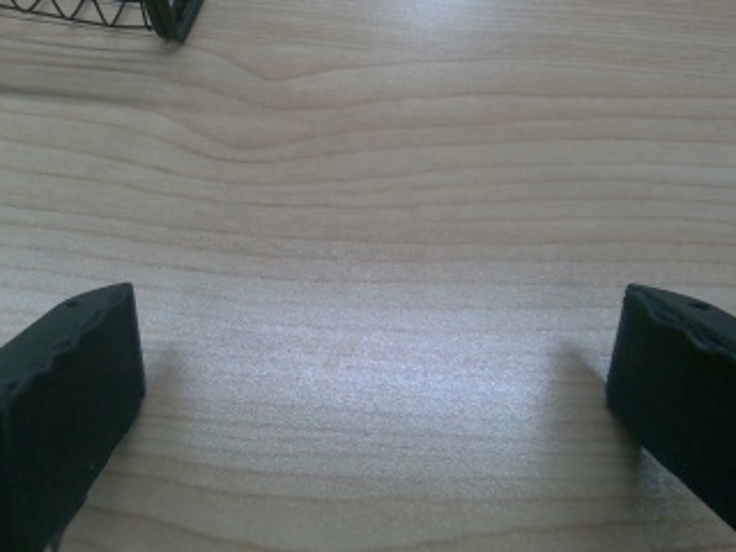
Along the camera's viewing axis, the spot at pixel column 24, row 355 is 57 mm out.
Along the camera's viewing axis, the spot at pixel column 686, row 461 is 76 mm out.
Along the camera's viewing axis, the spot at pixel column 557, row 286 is 115 mm out.
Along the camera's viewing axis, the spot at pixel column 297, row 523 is 90 mm out.
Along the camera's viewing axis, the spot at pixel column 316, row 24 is 150 mm out.
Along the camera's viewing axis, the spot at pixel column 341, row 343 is 106 mm out.
